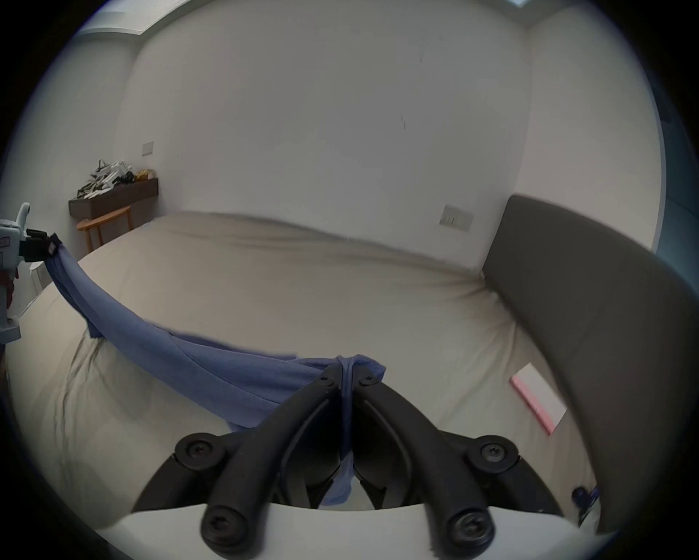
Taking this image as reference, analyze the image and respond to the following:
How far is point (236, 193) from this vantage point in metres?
1.01

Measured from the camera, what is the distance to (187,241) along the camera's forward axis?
0.71 m

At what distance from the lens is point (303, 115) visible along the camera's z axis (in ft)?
2.58

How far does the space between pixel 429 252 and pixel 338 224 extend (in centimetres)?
51.8

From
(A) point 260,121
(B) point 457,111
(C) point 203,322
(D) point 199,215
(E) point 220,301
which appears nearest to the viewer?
(C) point 203,322

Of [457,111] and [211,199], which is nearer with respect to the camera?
[457,111]

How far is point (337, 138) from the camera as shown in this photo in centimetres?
84.0

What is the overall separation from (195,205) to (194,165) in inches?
10.50

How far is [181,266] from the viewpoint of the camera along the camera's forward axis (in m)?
0.56

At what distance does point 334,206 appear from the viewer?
1.01m

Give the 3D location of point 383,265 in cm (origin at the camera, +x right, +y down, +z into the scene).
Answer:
(14.2, -6.3, 85.8)

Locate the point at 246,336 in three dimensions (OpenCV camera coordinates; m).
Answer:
(-0.226, 0.123, 0.405)

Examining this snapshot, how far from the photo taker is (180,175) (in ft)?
3.13

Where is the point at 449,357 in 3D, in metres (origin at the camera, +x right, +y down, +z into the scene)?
(0.250, 0.194, 0.460)

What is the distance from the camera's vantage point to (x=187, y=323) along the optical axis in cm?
38.3

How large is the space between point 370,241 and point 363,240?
0.108 feet

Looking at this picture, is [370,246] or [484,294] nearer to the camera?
[484,294]

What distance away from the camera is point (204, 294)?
0.48 meters

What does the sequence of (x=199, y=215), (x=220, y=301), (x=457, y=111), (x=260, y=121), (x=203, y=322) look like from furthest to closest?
(x=199, y=215), (x=260, y=121), (x=457, y=111), (x=220, y=301), (x=203, y=322)

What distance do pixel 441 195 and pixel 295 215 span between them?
2.506 ft

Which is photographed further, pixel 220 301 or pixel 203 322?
pixel 220 301

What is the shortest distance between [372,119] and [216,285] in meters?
0.95

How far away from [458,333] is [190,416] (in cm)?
67.2
